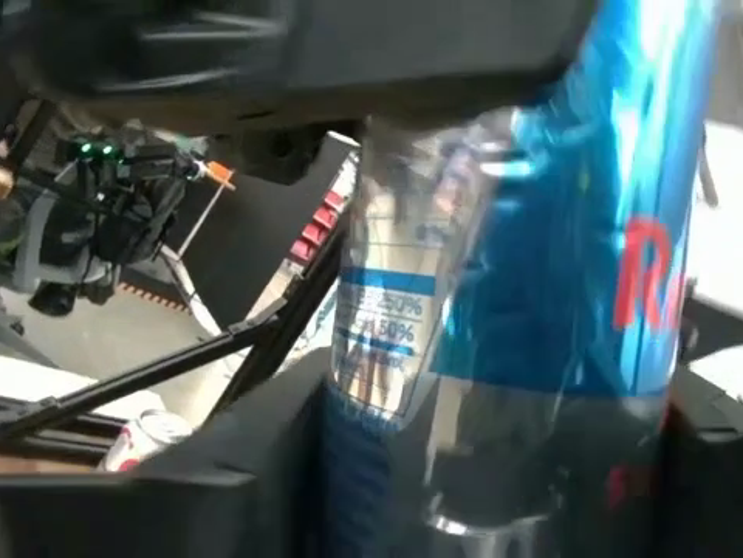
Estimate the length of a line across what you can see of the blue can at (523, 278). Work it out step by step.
Real size ≈ 5.0 cm
Edge pixels: (346, 256), (681, 298)
Apparent size = √((681 − 346)² + (298 − 256)²) = 338 px
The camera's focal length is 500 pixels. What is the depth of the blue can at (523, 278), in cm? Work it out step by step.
Distance = focal length × real size / apparent size = 500 × 5.0 / 338 = 7.4 cm
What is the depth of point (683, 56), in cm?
6.7
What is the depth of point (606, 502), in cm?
7.0
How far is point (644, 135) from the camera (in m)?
0.067
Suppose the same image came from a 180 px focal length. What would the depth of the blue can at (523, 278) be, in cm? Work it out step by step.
Distance = focal length × real size / apparent size = 180 × 5.0 / 338 = 2.7 cm
